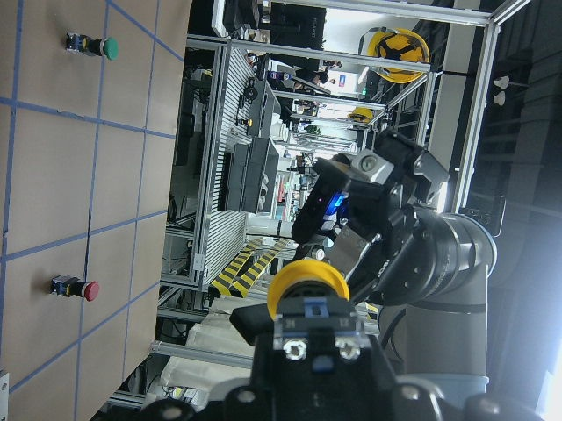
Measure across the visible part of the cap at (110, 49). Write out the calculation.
Real span ≈ 3.6 cm
Edges: (110, 38), (110, 60)
Span in the image = 60 − 38 = 22 px
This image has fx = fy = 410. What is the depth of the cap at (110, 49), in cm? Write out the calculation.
Distance from the camera = focal length × real span ÷ span in the image = 410 × 3.6 ÷ 22 = 67.1 cm
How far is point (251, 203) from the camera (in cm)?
214.0
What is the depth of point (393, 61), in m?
1.83
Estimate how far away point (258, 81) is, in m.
2.56
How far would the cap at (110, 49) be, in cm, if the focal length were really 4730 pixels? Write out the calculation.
Distance from the camera = focal length × real span ÷ span in the image = 4730 × 3.6 ÷ 22 = 774.0 cm
